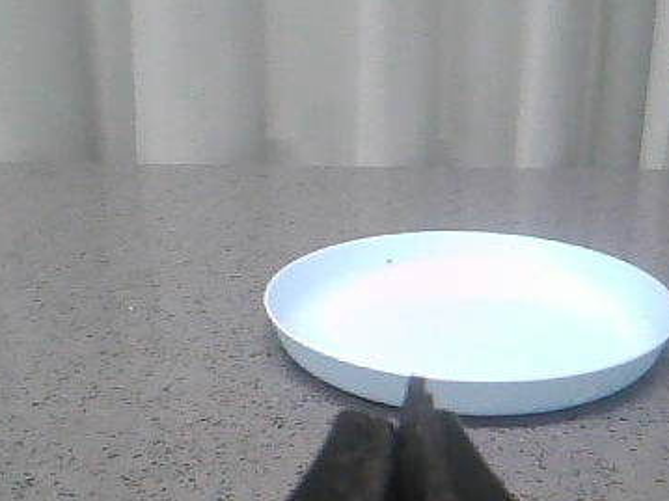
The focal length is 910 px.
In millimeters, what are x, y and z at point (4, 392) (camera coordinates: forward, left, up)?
(371, 129, -56)

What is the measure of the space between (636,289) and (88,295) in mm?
272

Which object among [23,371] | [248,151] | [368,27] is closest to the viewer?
[23,371]

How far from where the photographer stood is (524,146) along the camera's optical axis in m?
0.741

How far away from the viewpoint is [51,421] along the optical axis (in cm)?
34.7

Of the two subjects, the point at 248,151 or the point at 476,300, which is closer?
the point at 476,300

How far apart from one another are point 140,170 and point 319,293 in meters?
0.337

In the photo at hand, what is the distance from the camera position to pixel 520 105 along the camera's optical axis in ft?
2.414

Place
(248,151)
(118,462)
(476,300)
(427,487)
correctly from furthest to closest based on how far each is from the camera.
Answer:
(248,151) > (476,300) > (118,462) > (427,487)

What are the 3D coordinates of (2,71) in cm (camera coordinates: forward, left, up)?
(74.1, 25.7, 13.9)

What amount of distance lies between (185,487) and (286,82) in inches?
19.43

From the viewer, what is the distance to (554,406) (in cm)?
33.7

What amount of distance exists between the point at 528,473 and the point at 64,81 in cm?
57.0

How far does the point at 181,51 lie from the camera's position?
722 mm

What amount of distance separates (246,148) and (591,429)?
0.482 m

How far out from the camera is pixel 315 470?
0.336 feet

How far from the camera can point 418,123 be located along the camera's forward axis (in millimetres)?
742

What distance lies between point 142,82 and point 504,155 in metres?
0.297

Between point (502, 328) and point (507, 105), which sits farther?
point (507, 105)

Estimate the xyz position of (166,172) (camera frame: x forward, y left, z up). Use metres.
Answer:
(0.734, 0.132, 0.062)

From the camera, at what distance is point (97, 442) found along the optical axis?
0.331 m

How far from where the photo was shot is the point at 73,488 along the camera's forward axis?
0.992ft
